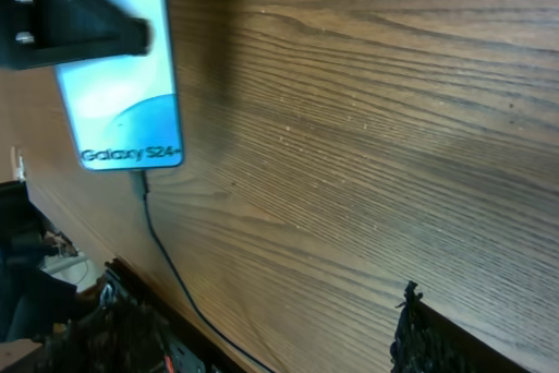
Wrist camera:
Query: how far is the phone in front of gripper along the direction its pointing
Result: Approx. 6.6 in.
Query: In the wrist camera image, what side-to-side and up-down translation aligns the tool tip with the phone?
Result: Left by 4.1 in, up by 1.3 in.
